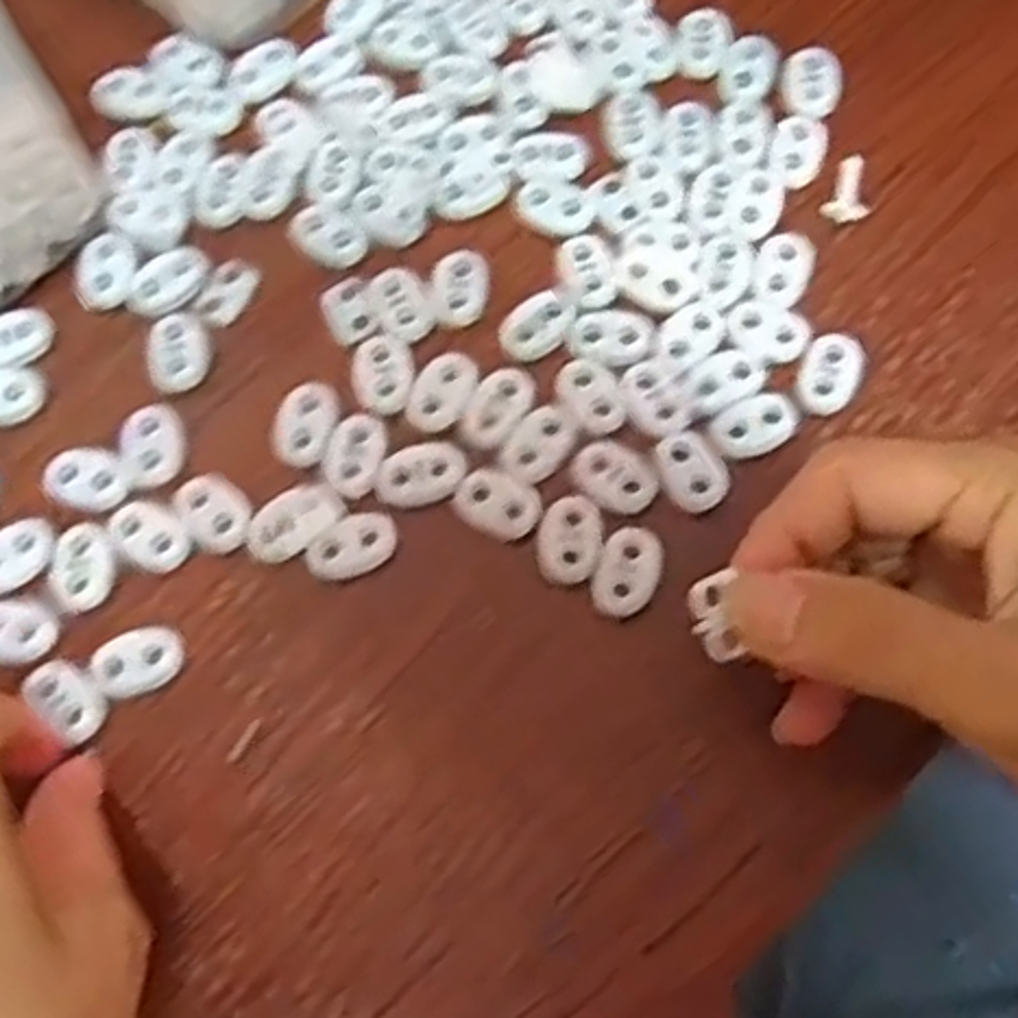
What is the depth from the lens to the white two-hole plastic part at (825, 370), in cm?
33.5
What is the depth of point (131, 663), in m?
0.313
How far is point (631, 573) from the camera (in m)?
0.315
